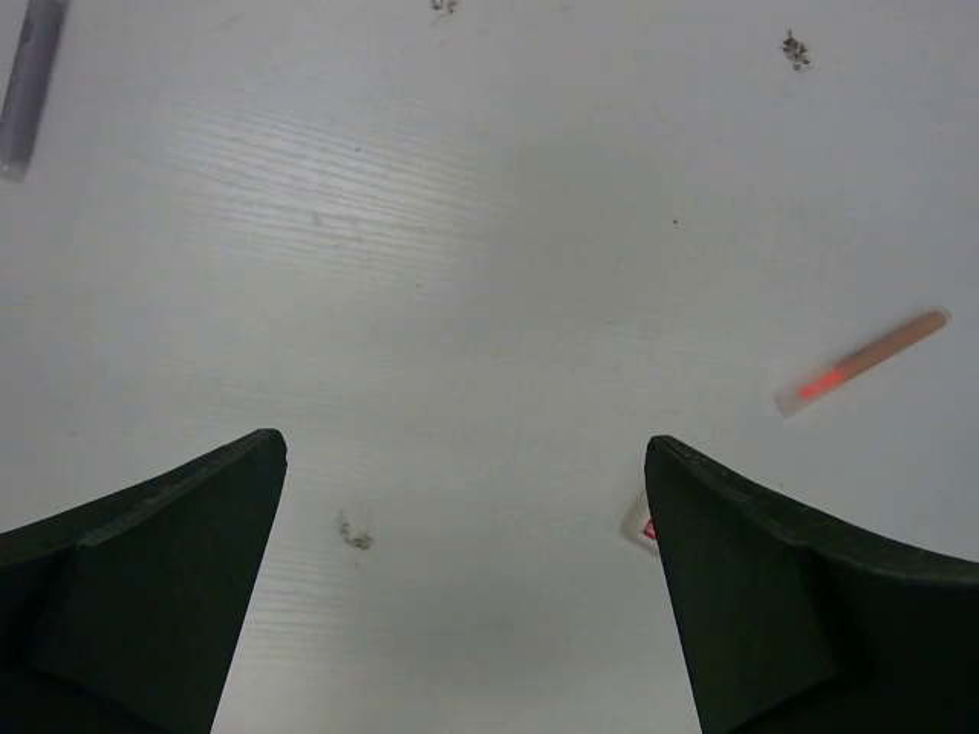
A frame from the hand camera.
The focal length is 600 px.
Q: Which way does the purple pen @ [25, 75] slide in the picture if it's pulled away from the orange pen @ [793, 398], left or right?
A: Left.
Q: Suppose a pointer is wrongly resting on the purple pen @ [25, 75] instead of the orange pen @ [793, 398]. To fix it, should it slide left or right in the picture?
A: Right.
